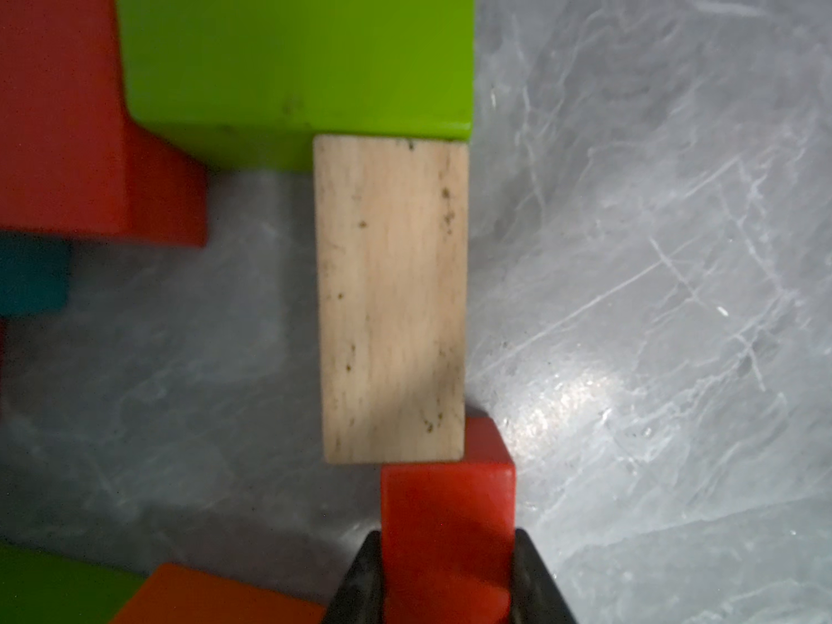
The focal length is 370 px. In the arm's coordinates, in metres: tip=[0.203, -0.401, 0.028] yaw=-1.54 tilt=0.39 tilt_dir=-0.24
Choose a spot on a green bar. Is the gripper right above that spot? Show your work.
Green bar: pixel (298, 69)
Spot straight below the gripper: (459, 547)
Error right in the picture ≈ -0.030 m
Error up in the picture ≈ 0.097 m
Picture right, in the arm's axes = (cos(yaw), sin(yaw)) = (cos(-1.54), sin(-1.54)) = (0.031, -1.000)
Picture up, in the arm's axes = (-sin(yaw), cos(yaw)) = (1.000, 0.031)
Move = error right * picture right + error up * picture up = -0.030 * (0.031, -1.000) + 0.097 * (1.000, 0.031) = (0.096, 0.033) m
Target = tip + move = (0.203, -0.401) + (0.096, 0.033) = (0.299, -0.368) m
Distance to move = sqrt(0.096^2 + 0.033^2) = 0.102 m
Lined up (within 0.02 m)? 0.102 >= 0.02, so no
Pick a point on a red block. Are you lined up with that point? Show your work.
Red block: pixel (448, 498)
Spot straight below the gripper: (459, 547)
Error right in the picture ≈ -0.004 m
Error up in the picture ≈ 0.020 m
Picture right, in the arm's axes = (cos(yaw), sin(yaw)) = (cos(-1.54), sin(-1.54)) = (0.031, -1.000)
Picture up, in the arm's axes = (-sin(yaw), cos(yaw)) = (1.000, 0.031)
Move = error right * picture right + error up * picture up = -0.004 * (0.031, -1.000) + 0.020 * (1.000, 0.031) = (0.020, 0.005) m
Target = tip + move = (0.203, -0.401) + (0.020, 0.005) = (0.223, -0.396) m
Distance to move = sqrt(0.020^2 + 0.005^2) = 0.021 m
Lined up (within 0.02 m)? 0.021 >= 0.02, so no
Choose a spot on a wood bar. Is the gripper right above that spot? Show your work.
Wood bar: pixel (393, 301)
Spot straight below the gripper: (459, 547)
Error right in the picture ≈ -0.014 m
Error up in the picture ≈ 0.058 m
Picture right, in the arm's axes = (cos(yaw), sin(yaw)) = (cos(-1.54), sin(-1.54)) = (0.031, -1.000)
Picture up, in the arm's axes = (-sin(yaw), cos(yaw)) = (1.000, 0.031)
Move = error right * picture right + error up * picture up = -0.014 * (0.031, -1.000) + 0.058 * (1.000, 0.031) = (0.058, 0.016) m
Target = tip + move = (0.203, -0.401) + (0.058, 0.016) = (0.261, -0.385) m
Distance to move = sqrt(0.058^2 + 0.016^2) = 0.060 m
Lined up (within 0.02 m)? 0.060 >= 0.02, so no
